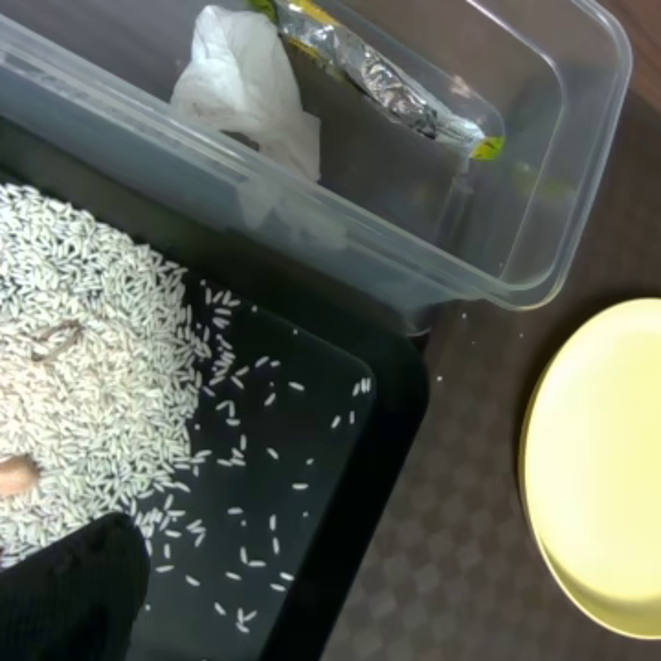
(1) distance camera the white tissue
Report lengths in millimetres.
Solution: 251 millimetres
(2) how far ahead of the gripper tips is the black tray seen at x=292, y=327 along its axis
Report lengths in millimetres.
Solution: 179 millimetres
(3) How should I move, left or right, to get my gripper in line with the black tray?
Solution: left
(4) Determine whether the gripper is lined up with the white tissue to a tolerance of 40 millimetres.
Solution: no
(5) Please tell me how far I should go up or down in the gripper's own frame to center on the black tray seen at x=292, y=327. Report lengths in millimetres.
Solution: 48 millimetres down
